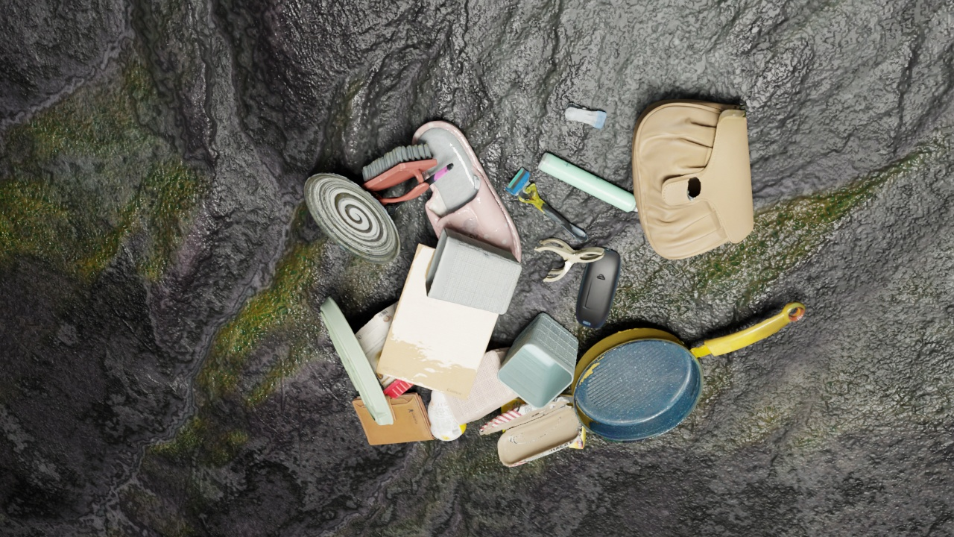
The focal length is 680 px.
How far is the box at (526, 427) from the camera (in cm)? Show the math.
Edge pixels: (481, 434), (574, 408)
Physical size across the view ≈ 15.6 cm
Apparent size = √((574 - 481)² + (434 - 408)²) = 97 px
Distance from the camera = focal length · physical size / apparent size = 680 · 15.6 / 97 = 109.4 cm
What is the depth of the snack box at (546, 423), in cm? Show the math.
Edge pixels: (497, 444), (583, 427)
Physical size across the view ≈ 14.7 cm
Apparent size = √((583 - 497)² + (444 - 427)²) = 88 px
Distance from the camera = focal length · physical size / apparent size = 680 · 14.7 / 88 = 113.6 cm
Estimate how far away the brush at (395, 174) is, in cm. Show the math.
Edge pixels: (364, 186), (430, 148)
Physical size across the view ≈ 11.2 cm
Apparent size = √((430 - 364)² + (186 - 148)²) = 76 px
Distance from the camera = focal length · physical size / apparent size = 680 · 11.2 / 76 = 100.2 cm
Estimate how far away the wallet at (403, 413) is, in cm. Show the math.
Edge pixels: (359, 420), (427, 414)
Physical size across the view ≈ 12.2 cm
Apparent size = √((427 - 359)² + (420 - 414)²) = 68 px
Distance from the camera = focal length · physical size / apparent size = 680 · 12.2 / 68 = 122.0 cm
